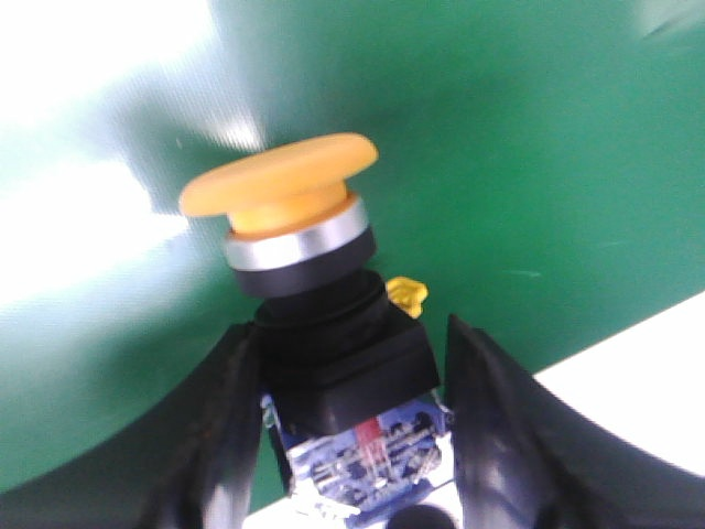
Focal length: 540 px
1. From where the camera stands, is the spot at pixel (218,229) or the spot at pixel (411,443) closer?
The spot at pixel (411,443).
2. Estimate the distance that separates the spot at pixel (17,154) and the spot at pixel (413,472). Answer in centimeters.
About 10.7cm.
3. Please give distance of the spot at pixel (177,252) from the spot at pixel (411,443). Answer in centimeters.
About 8.4cm.
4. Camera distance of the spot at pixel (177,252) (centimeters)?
About 13.3cm.
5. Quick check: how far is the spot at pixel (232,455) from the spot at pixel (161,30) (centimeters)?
About 9.1cm.
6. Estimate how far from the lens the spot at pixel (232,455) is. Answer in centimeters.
About 6.5cm.
